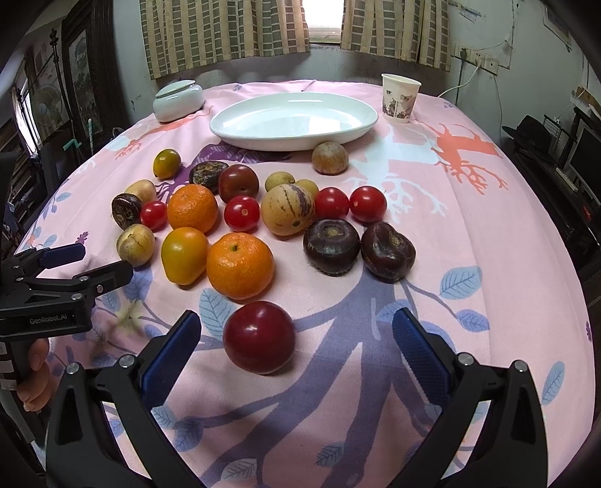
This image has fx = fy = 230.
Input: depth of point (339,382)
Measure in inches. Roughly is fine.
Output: 4 in.
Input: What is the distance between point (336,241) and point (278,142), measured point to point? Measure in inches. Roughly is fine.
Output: 6 in.
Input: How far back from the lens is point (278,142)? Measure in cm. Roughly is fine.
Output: 23 cm.
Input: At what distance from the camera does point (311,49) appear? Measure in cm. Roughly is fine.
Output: 78 cm.
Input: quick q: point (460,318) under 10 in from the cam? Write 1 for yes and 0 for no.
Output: 1
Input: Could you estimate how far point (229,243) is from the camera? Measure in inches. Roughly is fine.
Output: 5 in.
